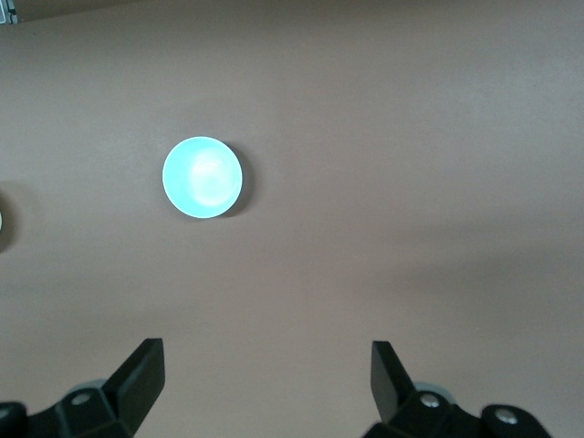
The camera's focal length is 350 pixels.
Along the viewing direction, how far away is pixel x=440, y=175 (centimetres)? about 54.6 centimetres
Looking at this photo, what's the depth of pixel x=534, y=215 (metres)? about 0.545 metres
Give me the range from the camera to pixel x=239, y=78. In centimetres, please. about 54.6 centimetres
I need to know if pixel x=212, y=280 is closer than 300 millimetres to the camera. no
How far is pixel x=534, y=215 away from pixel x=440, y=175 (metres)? about 0.160 metres
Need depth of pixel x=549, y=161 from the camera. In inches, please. about 21.0 inches
